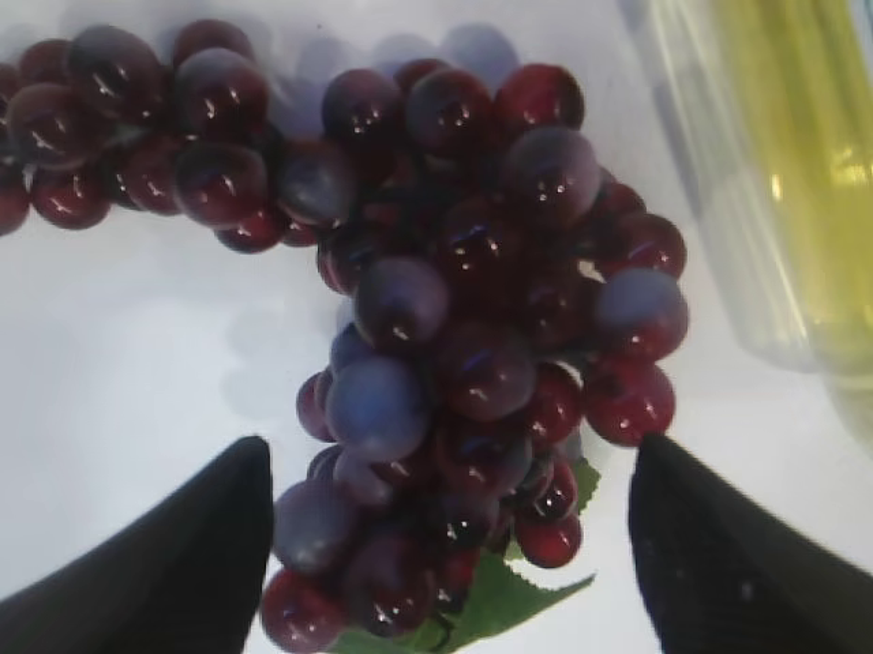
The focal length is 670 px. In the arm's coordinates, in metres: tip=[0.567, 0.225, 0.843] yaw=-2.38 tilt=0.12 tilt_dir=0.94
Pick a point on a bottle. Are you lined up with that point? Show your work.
Bottle: pixel (764, 179)
Going straight down, the gripper lands at: (453, 459)
Offset right in the image ≈ 0.070 m
Offset up in the image ≈ 0.041 m
Image right, in the arm's axes = (cos(yaw), sin(yaw)) = (cos(-2.38), sin(-2.38)) = (-0.724, -0.690)
Image up, in the arm's axes = (-sin(yaw), cos(yaw)) = (0.690, -0.724)
Move = offset right × image right + offset up × image up = 0.070 × (-0.724, -0.690) + 0.041 × (0.690, -0.724) = (-0.022, -0.078) m
Goal = tip + move = (0.567, 0.225) + (-0.022, -0.078) = (0.545, 0.147) m
Distance to move = √((-0.022)² + (-0.078)²) = 0.081 m
Lined up (within 0.02 m)? 0.081 ≥ 0.02, so no
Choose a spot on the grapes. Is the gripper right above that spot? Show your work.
Grapes: pixel (450, 329)
Going straight down, the gripper lands at: (453, 459)
Offset right in the image ≈ -0.001 m
Offset up in the image ≈ 0.025 m
Image right, in the arm's axes = (cos(yaw), sin(yaw)) = (cos(-2.38), sin(-2.38)) = (-0.724, -0.690)
Image up, in the arm's axes = (-sin(yaw), cos(yaw)) = (0.690, -0.724)
Move = offset right × image right + offset up × image up = -0.001 × (-0.724, -0.690) + 0.025 × (0.690, -0.724) = (0.018, -0.017) m
Goal = tip + move = (0.567, 0.225) + (0.018, -0.017) = (0.585, 0.208) m
Distance to move = √(0.018² + (-0.017)²) = 0.025 m
Lined up (within 0.02 m)? 0.025 ≥ 0.02, so no
